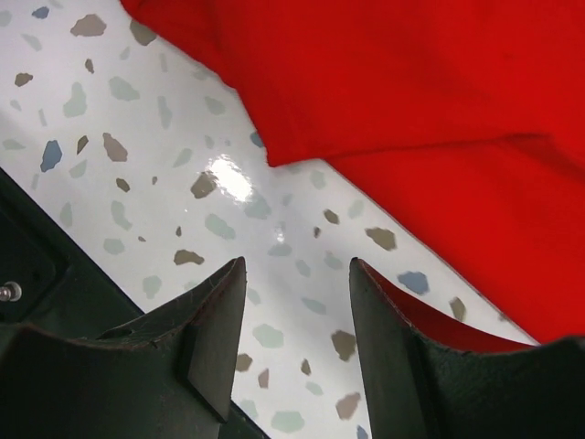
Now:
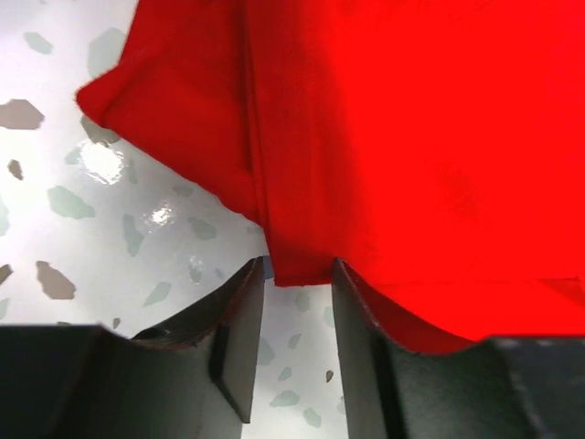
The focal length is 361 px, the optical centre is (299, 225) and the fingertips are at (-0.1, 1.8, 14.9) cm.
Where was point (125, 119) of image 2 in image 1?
[154, 13]
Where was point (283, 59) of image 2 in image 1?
out of view
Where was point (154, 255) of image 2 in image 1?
[181, 127]
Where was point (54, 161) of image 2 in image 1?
[113, 58]
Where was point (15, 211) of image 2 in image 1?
[89, 96]
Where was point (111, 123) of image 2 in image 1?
[146, 19]
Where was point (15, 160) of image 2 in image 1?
[89, 59]
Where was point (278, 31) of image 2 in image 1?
out of view
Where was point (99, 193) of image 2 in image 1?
[142, 80]
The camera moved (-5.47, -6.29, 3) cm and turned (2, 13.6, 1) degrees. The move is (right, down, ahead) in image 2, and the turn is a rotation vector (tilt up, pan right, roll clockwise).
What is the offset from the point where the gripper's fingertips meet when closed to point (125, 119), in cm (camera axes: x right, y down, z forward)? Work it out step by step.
Match in image 1: (154, 13)
Lens distortion: small
Without the rotation = (154, 13) rotated by (-2, -13.6, -1) degrees = (42, 5)
Shift in y = 5 - 119 = -114 px
Pixels from centre = 5 - 225 = -220 px
Depth = (focal length * move down - pixels from centre * move ahead) / shift = (361 * (-6.29) - (-220) * 3) / (-114) = (-2270.69 - (-660)) / (-114) = -1610.69 / (-114) = 14.1 cm
Right of the camera = (x - centre x) * depth / focal length = (125 - 299) * 14.1 / 361 = -6.8 cm
Down from the camera = (y - centre y) * depth / focal length = (119 - 225) * 14.1 / 361 = -4.1 cm
Offset = (right, down, depth) - fingertips = (-6.8, -4.1, 14.1) - (-0.1, 1.8, 14.9) = (-6.7, -5.9, -0.8) cm
Is that point where the fingertips would close? no
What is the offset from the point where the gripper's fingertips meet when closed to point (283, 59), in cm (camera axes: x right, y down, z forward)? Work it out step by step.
Match in image 1: out of view, so can't triangulate
Depth ≈ 15.3 cm
Right of the camera = (x - centre x) * depth / focal length = (283 - 299) * 15.3 / 361 = -0.7 cm
Down from the camera = (y - centre y) * depth / focal length = (59 - 225) * 15.3 / 361 = -7.0 cm
Offset = (right, down, depth) - fingertips = (-0.7, -7.0, 15.3) - (-0.1, 1.8, 14.9) = (-0.6, -8.8, 0.4) cm
Is that point where the fingertips would close? no
